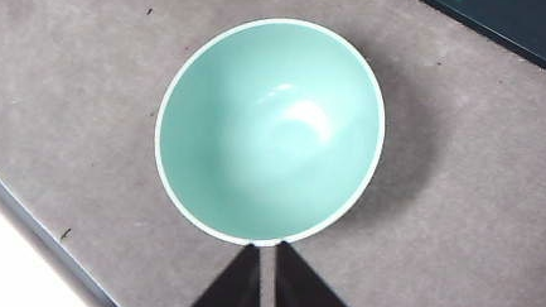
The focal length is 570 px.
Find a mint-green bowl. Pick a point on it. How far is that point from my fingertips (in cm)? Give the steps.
Where the fingertips would meet: at (269, 261), depth ≈ 12.3 cm
Mint-green bowl: at (270, 135), depth ≈ 34.2 cm
Ahead = object depth - fingertip depth = 34.2 - 12.3 = 21.9 cm
Right of the fingertips ≈ 0.2 cm
Down from the fingertips ≈ -2.3 cm
Total distance = √(ahead² + right² + down²) = √(21.9² + 0.2² + (-2.3)²) = 22.0 cm
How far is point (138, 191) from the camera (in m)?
0.355
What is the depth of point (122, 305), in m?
0.333
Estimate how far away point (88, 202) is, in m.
0.361
